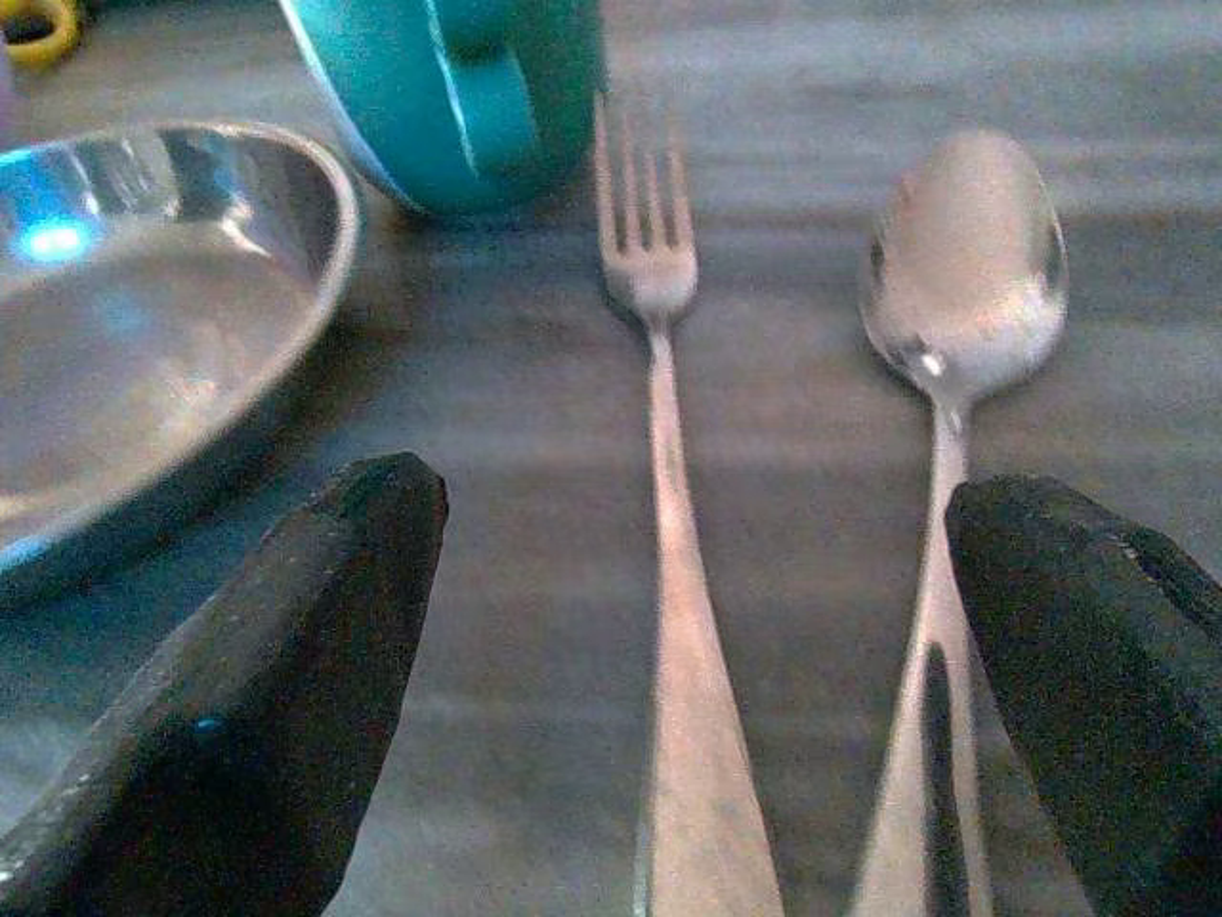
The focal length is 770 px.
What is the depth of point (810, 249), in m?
0.177
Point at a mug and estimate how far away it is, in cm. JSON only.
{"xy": [461, 96], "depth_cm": 14.4}
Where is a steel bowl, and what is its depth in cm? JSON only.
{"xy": [176, 256], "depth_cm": 19.1}
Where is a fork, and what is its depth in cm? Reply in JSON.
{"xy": [701, 858], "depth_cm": 9.7}
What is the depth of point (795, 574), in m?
0.123
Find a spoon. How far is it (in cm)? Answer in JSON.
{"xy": [965, 295], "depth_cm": 14.5}
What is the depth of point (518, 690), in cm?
11.5
